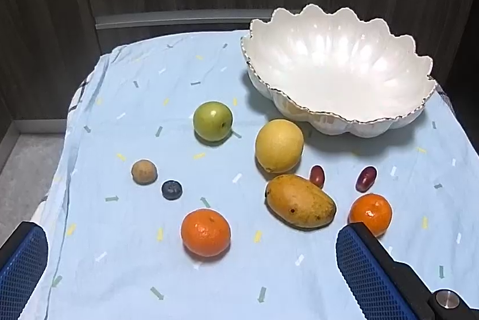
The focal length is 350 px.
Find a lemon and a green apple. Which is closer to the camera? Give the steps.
Lemon: pixel (278, 145), depth ~ 37.2 cm
Green apple: pixel (212, 122), depth ~ 41.5 cm
Comparison: 37.2 < 41.5
Closer: lemon
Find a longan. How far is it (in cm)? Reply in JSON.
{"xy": [143, 172], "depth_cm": 38.4}
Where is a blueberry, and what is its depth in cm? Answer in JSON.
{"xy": [172, 189], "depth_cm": 37.5}
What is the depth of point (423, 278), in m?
0.274
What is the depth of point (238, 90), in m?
0.511
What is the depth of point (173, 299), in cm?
29.3
